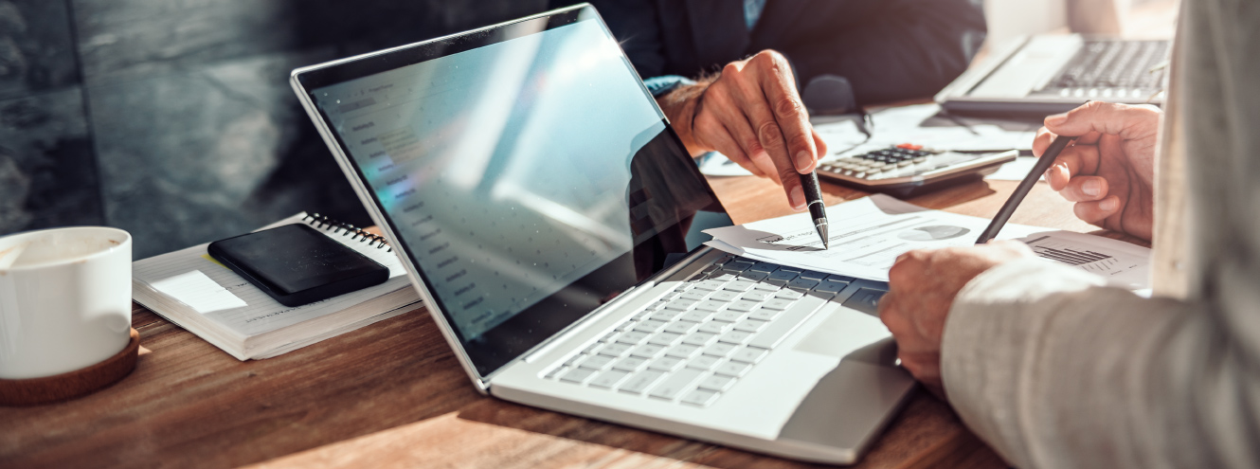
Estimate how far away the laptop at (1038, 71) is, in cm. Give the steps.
Opposite edges: (936, 95), (1166, 86)
Physical size ≈ 38.9 cm
Size in the image = √((1166 - 936)² + (95 - 86)²) = 230 px
Focal length ≈ 780 px
Depth = focal length · physical size / size in the image = 780 · 38.9 / 230 = 131.9 cm
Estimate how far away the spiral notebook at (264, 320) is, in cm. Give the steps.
Opposite edges: (155, 313), (390, 245)
Physical size ≈ 19.8 cm
Size in the image = √((390 - 155)² + (313 - 245)²) = 245 px
Depth = focal length · physical size / size in the image = 780 · 19.8 / 245 = 63.0 cm
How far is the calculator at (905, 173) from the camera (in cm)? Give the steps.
Opposite edges: (816, 169), (997, 169)
Physical size ≈ 21.6 cm
Size in the image = 997 - 816 = 181 px
Depth = focal length · physical size / size in the image = 780 · 21.6 / 181 = 93.1 cm
